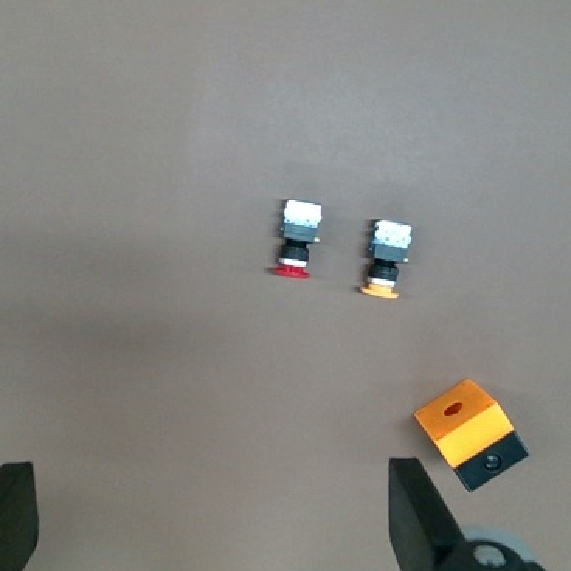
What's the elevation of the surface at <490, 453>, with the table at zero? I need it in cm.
7.3

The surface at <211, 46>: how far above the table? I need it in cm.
0.0

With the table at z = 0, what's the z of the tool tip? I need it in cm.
46.4

